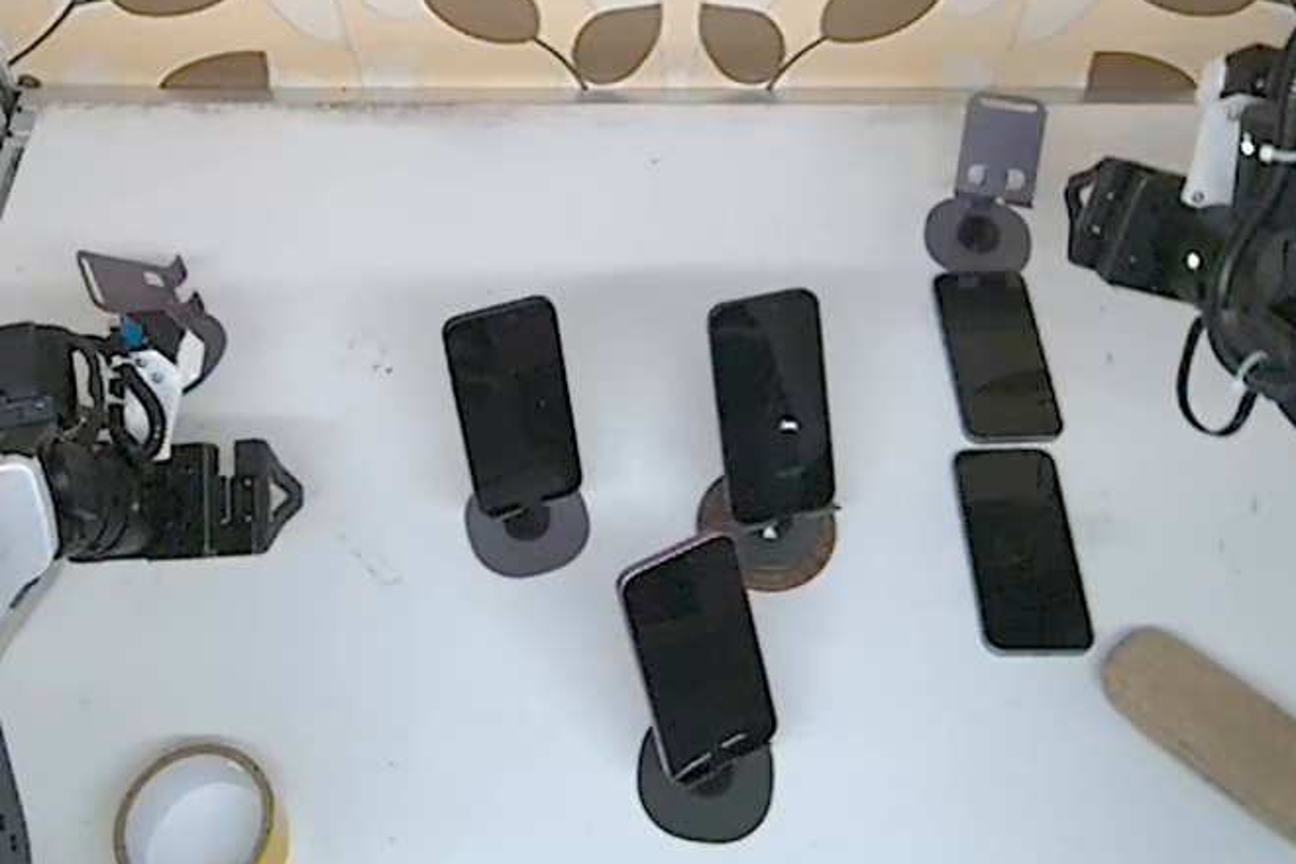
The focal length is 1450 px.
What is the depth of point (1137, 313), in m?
1.091
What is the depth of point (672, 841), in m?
0.846
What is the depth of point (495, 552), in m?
0.964
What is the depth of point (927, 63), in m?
1.232
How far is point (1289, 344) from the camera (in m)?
0.647
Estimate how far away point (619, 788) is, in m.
0.868
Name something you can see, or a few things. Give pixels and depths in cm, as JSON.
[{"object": "black smartphone", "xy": [1000, 362], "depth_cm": 105.8}, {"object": "black smartphone", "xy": [513, 358], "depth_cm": 87.5}, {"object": "black smartphone", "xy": [762, 346], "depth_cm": 88.0}, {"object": "wooden base phone stand", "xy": [784, 554], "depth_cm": 96.4}, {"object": "black smartphone", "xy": [696, 647], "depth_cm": 78.4}]
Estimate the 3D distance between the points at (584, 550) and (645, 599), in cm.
21.3
